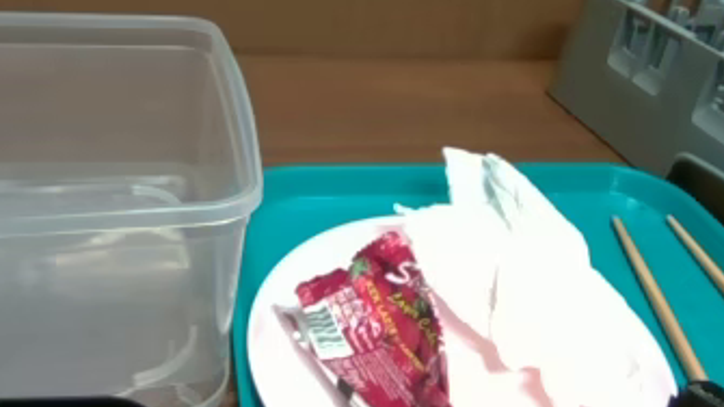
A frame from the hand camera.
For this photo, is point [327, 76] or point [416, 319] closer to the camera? point [416, 319]
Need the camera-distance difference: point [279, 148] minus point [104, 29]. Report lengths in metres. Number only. 0.120
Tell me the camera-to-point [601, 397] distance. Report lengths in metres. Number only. 0.318
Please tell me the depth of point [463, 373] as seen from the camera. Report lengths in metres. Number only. 0.322
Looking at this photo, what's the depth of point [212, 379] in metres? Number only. 0.287
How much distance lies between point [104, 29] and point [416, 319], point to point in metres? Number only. 0.217
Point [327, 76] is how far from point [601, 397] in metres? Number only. 0.359
